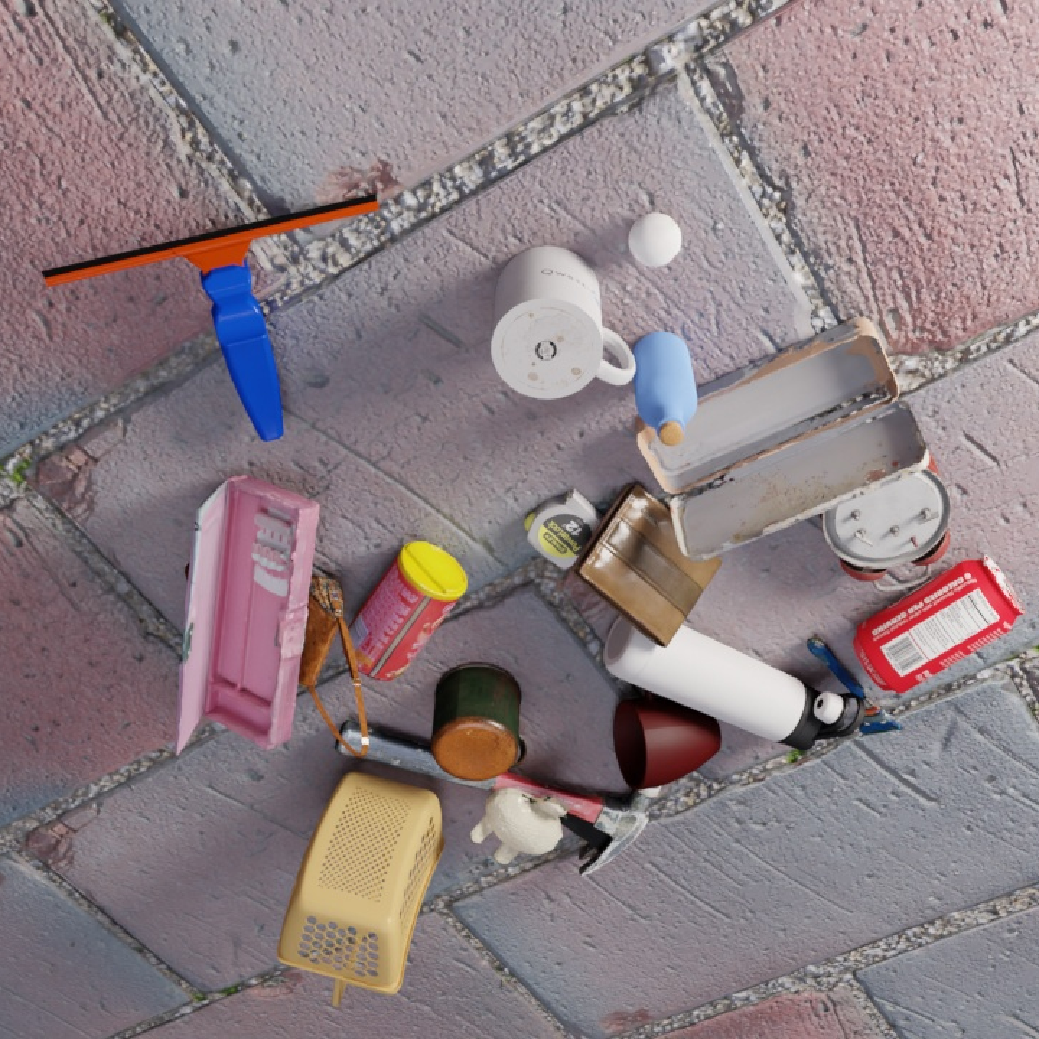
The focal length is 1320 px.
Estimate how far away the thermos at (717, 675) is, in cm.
123.1
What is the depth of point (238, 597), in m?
1.078
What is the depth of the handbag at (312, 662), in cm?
115.2
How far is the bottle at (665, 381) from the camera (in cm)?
103.4
